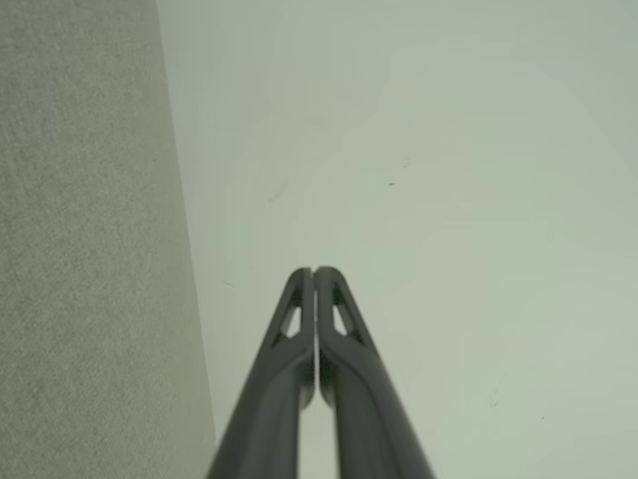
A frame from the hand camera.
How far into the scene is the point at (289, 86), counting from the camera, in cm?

50.8

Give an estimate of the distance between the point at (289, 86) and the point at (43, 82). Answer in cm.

37.1

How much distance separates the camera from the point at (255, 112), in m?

0.527

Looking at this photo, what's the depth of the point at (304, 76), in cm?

50.1

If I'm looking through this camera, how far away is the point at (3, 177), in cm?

14.9

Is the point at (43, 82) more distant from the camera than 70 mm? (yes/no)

yes

